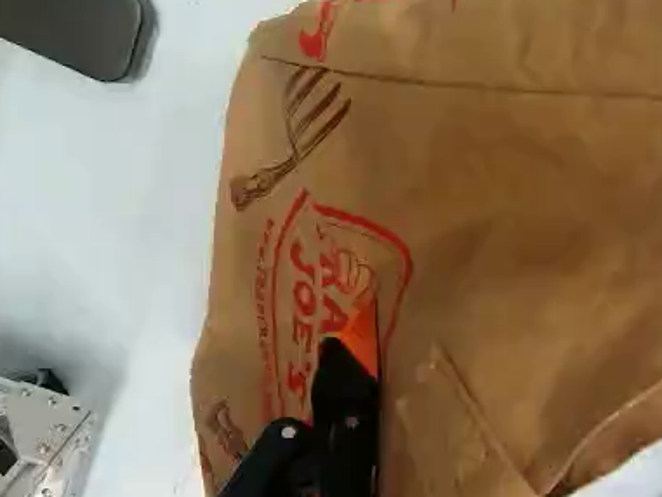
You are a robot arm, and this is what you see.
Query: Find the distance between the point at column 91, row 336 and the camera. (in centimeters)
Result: Approximately 43.1cm.
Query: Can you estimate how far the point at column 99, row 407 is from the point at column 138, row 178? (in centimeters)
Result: Approximately 26.0cm.
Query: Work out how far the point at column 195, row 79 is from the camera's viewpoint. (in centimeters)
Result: Approximately 33.4cm.
